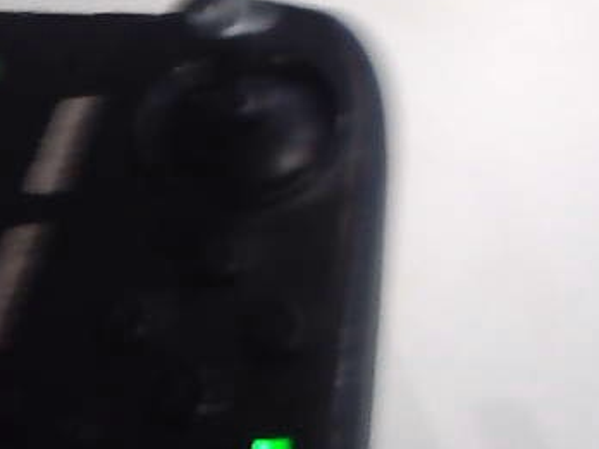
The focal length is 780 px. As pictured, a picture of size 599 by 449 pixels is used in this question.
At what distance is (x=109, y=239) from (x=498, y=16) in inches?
3.76

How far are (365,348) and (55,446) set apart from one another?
0.120 feet

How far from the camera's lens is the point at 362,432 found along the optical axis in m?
0.086

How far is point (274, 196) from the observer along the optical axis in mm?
101

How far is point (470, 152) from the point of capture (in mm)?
142

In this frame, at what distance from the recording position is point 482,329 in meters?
0.124

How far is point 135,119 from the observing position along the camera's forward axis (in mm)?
114

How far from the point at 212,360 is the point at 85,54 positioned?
0.199 ft

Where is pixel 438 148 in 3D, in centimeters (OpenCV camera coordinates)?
(2.5, -1.4, 14.3)

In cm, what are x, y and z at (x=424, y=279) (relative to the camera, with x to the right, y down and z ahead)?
(2.1, 0.9, 13.0)

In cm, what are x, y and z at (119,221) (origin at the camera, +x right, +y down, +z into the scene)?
(-2.4, 0.0, 10.5)

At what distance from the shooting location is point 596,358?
12.0 centimetres

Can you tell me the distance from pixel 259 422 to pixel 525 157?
0.079 metres

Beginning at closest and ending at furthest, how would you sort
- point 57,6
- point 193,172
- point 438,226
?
point 193,172, point 438,226, point 57,6

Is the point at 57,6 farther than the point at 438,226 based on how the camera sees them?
Yes

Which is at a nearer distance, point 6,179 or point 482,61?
point 6,179

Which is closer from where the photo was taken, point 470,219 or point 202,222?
point 202,222

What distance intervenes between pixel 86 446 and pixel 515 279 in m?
0.073

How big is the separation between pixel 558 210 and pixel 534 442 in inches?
1.59

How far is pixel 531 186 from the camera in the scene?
0.136 meters

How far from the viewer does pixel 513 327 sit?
0.407 feet

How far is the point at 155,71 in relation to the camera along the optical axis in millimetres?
118

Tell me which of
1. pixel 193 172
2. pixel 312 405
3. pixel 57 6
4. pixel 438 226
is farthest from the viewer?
pixel 57 6
